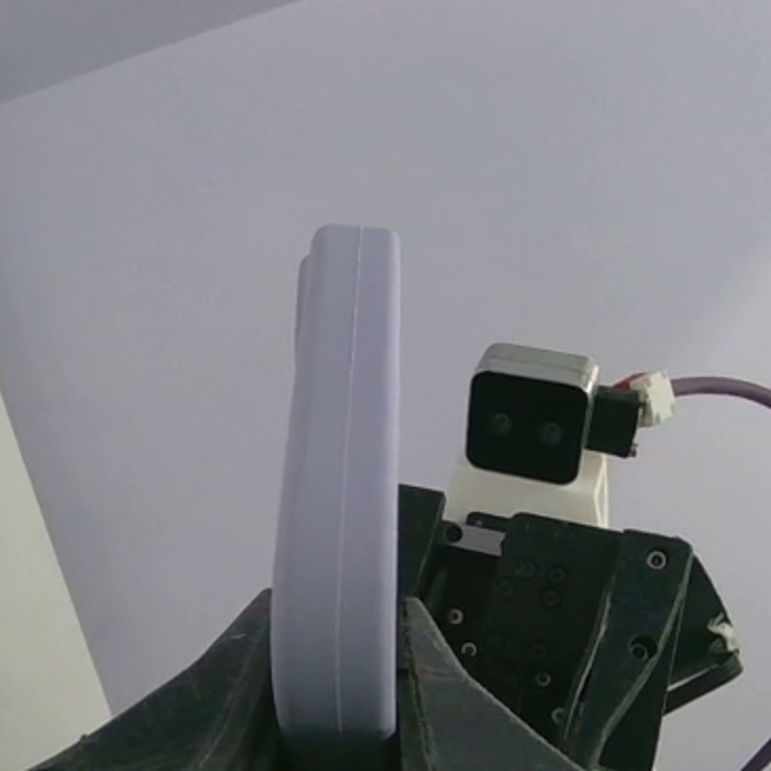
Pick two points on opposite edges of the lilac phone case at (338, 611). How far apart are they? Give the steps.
Real span: about 1.3 cm
Opposite edges: (270, 611), (397, 612)
Apparent span = sqrt((397 - 270)^2 + (612 - 611)^2) = 127 px
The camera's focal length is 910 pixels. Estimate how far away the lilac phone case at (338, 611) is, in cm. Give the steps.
Depth = focal length * real span / apparent span = 910 * 1.3 / 127 = 9.3 cm
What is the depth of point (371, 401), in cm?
10.1
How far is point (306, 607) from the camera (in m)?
0.09
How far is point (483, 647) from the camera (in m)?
0.30
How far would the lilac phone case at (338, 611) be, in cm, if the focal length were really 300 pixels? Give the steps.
Depth = focal length * real span / apparent span = 300 * 1.3 / 127 = 3.1 cm
